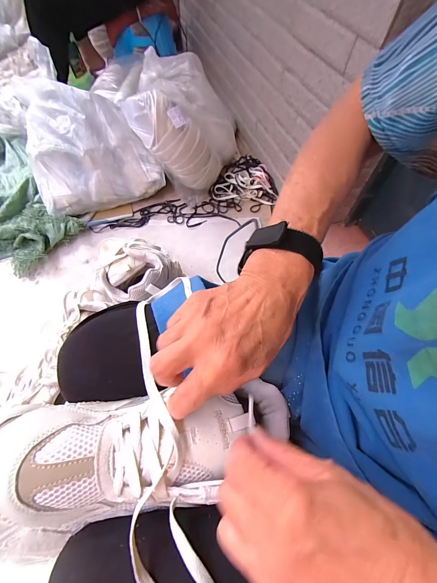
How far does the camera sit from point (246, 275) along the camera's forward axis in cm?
21.2

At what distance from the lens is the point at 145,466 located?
0.194m

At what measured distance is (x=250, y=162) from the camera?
1.028 metres

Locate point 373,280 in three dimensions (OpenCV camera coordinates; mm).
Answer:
(136, -9, 230)

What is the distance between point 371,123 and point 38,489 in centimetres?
38.1

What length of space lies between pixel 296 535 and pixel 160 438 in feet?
0.377

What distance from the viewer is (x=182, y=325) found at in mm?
201

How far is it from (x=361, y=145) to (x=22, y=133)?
1.522 meters

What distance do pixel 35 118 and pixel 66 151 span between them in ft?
0.501

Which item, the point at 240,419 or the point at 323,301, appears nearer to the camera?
the point at 240,419

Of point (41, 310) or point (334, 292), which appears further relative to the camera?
point (41, 310)

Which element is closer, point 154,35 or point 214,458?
point 214,458

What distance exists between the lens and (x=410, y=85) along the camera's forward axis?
19.6 centimetres

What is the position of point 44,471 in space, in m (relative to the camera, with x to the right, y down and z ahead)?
(-0.119, 0.123, 0.179)

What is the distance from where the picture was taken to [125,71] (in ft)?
3.779

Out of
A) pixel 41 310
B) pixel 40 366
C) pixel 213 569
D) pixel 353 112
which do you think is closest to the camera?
pixel 213 569

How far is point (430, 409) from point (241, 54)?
1.256 m

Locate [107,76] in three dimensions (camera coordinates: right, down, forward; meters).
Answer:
(-0.460, -0.893, 1.087)

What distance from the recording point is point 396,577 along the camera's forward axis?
0.116 meters

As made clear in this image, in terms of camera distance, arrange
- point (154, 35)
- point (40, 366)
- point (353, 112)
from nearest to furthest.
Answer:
point (353, 112)
point (40, 366)
point (154, 35)

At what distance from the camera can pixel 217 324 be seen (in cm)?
18.3

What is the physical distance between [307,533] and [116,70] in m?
1.533

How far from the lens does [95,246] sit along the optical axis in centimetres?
87.8
